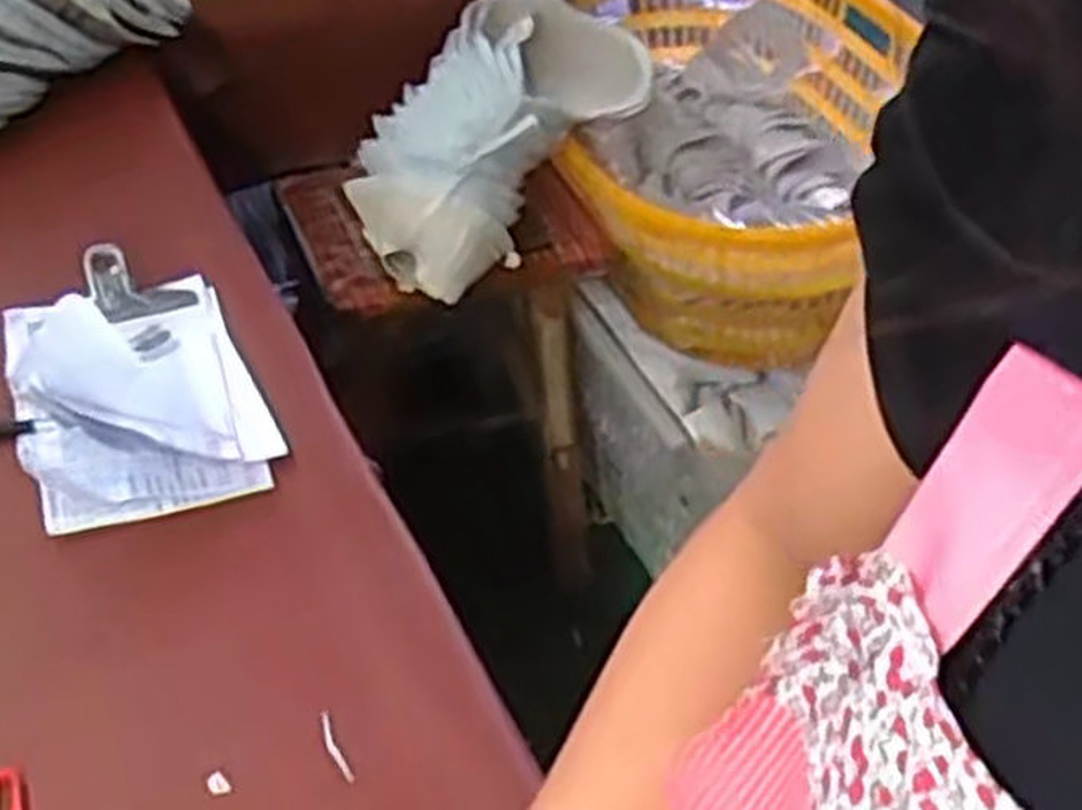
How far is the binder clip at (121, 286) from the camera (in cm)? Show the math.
Endpoints: (87, 248), (188, 307)
Physical span ≈ 9.1 cm
Apparent span = √((188 - 87)² + (307 - 248)²) = 117 px
Focal length ≈ 1220 px
Depth = focal length × physical span / apparent span = 1220 × 9.1 / 117 = 94.9 cm
